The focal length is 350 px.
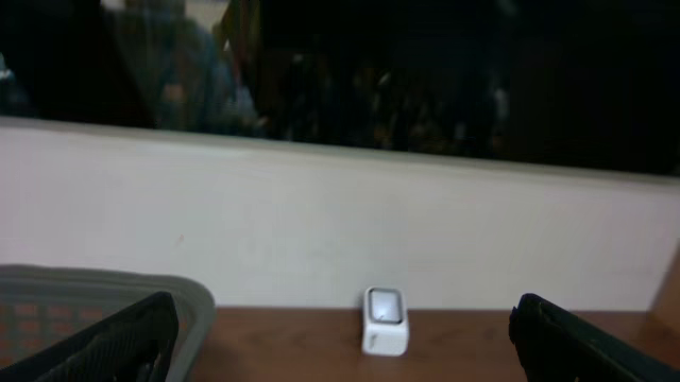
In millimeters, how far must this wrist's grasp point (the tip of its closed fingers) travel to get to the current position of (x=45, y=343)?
486

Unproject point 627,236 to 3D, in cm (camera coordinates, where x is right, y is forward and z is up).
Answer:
(72.7, 86.9, -11.4)

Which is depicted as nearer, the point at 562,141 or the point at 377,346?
the point at 377,346

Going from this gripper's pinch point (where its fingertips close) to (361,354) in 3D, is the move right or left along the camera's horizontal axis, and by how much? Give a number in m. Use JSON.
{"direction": "right", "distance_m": 0.041}

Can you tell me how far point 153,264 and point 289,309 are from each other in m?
0.310

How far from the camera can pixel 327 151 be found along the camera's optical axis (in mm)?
707

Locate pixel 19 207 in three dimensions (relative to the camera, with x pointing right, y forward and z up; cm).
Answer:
(-61.5, 65.1, -3.1)

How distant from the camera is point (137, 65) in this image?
64.2 centimetres

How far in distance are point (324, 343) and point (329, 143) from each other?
415mm

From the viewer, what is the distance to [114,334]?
0.231 ft

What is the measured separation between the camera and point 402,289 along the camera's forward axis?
0.827m

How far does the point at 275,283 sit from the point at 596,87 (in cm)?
83.1

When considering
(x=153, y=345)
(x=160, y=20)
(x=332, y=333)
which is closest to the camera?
(x=153, y=345)

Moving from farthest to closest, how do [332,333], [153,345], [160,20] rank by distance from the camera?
[332,333] → [160,20] → [153,345]

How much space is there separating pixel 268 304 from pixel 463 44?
2.299ft

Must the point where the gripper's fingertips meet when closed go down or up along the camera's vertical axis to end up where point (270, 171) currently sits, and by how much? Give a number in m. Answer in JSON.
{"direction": "up", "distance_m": 0.074}

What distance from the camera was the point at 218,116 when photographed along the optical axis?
68.8 cm

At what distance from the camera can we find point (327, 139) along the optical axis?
724 millimetres

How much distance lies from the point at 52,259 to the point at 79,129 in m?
0.277

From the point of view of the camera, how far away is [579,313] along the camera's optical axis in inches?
36.02

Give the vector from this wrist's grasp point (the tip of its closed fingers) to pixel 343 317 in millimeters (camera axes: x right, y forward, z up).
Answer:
(5, 697, -257)

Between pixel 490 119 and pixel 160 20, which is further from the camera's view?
pixel 490 119

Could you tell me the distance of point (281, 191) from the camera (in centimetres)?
70.9

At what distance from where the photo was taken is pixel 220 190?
0.692 m

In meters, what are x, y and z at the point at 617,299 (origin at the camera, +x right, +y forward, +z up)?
(0.762, 0.941, -0.299)

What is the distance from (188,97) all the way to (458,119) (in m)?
0.553

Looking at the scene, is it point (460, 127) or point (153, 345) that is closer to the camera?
point (153, 345)
